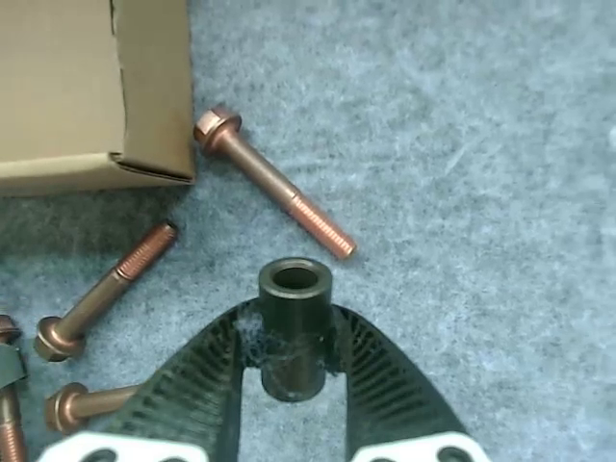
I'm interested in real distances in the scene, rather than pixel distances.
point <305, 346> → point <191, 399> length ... 1 inch
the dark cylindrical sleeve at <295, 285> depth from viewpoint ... 4 inches
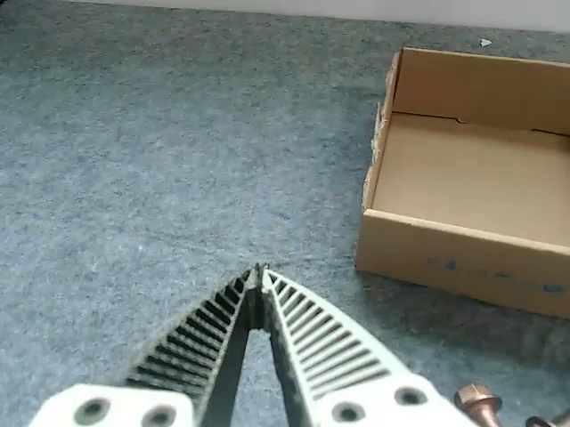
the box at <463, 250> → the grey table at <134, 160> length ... 9 inches
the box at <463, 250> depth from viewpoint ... 7 inches
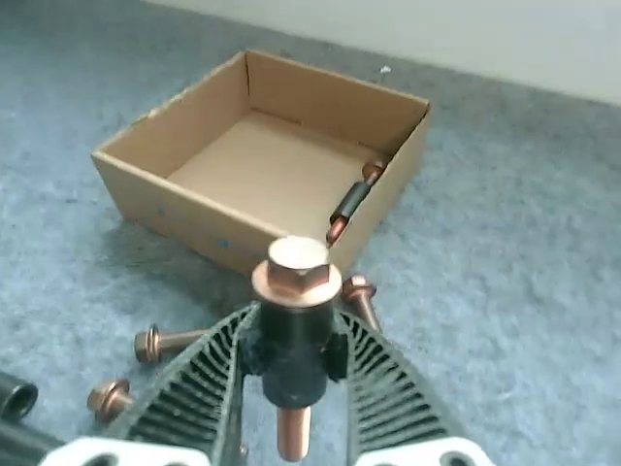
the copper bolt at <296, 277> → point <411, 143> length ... 8 inches
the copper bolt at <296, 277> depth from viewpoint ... 4 inches
